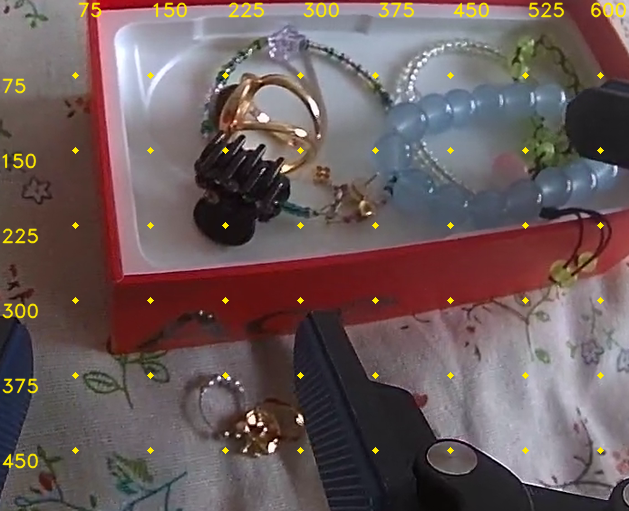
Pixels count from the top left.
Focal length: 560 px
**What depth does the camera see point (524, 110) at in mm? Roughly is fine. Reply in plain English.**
The distance between the camera and point (524, 110) comes out to 199 mm.

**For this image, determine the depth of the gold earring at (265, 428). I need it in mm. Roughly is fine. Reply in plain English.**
Looking through the camera, the gold earring at (265, 428) is about 184 mm away.

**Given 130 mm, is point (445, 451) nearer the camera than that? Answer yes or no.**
yes

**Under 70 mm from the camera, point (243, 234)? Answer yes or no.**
no

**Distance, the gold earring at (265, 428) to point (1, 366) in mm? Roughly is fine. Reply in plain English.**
As the crow flies, the gold earring at (265, 428) to point (1, 366) is 102 mm.

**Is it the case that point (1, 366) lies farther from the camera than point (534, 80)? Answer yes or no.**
no

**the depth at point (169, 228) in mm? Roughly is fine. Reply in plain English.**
Judging by eye, point (169, 228) is 159 mm from the camera.

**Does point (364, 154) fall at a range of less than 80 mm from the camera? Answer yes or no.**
no

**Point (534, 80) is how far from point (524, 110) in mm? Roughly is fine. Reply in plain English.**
Point (534, 80) lies at a distance from point (524, 110) of about 21 mm.

